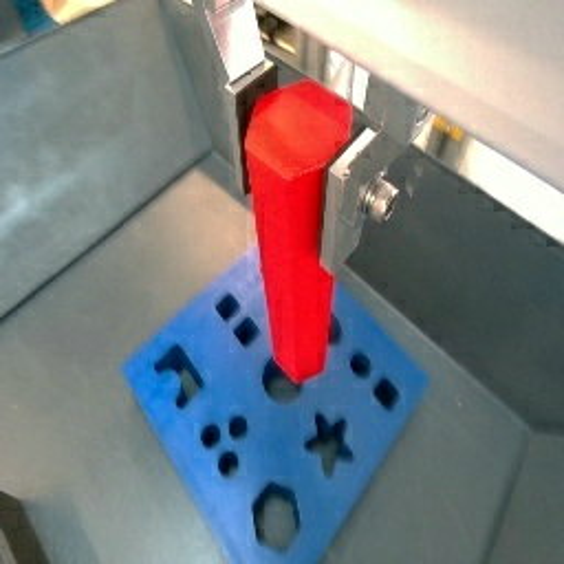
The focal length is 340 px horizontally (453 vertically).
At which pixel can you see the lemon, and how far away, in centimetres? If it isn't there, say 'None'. None
ok so the blue block at x=164, y=375 and the spot at pixel x=14, y=190, which one is further away from the camera in this shot
Answer in a sentence. If it isn't there, say 'None'. Of the blue block at x=164, y=375 and the spot at pixel x=14, y=190, the camera is farther from the spot at pixel x=14, y=190.
Locate the rod with one point. If it isn't there, say 'None'. x=294, y=243
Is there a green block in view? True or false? False
